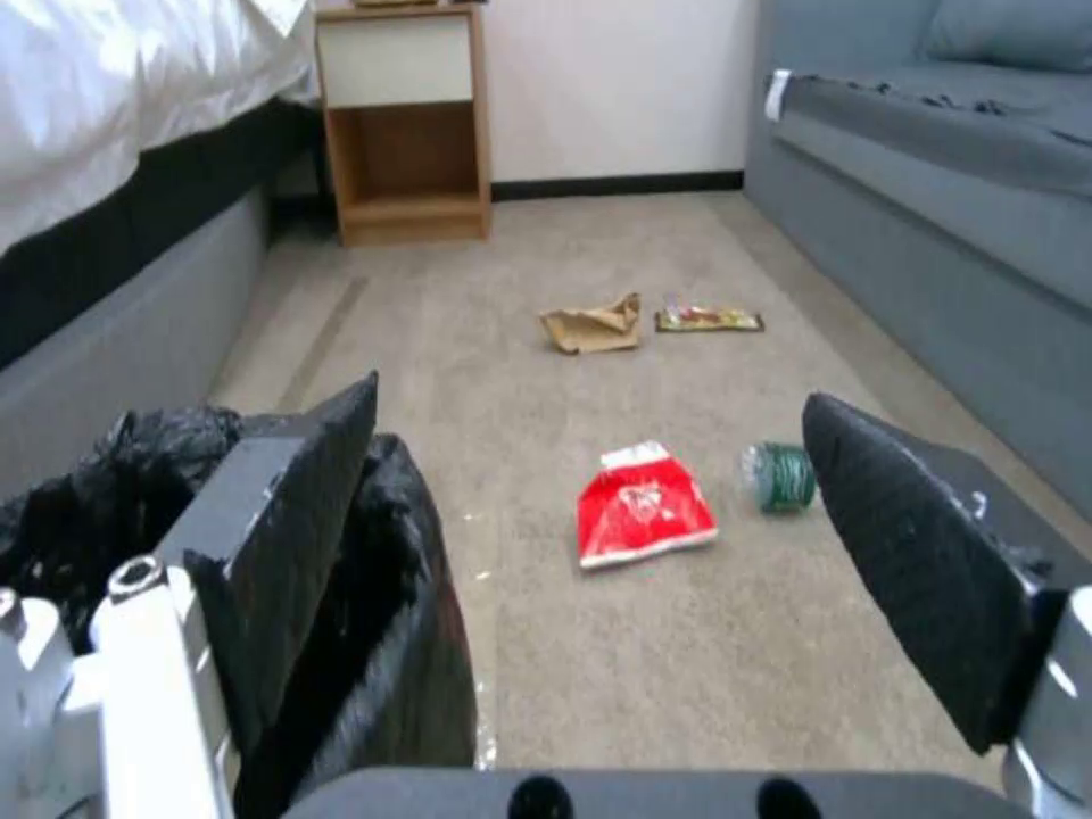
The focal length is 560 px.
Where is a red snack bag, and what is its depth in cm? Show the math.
Location: (643, 507)
Endpoints: (578, 515), (699, 488)
Size in pixels = sqrt((699 - 578)^2 + (515 - 488)^2) = 124 px
True size: about 15.1 cm
Distance = focal length * true size / size in pixels = 560 * 15.1 / 124 = 68.2 cm
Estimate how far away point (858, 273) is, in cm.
114.2
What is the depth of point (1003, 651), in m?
0.080
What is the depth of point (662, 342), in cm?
106.5
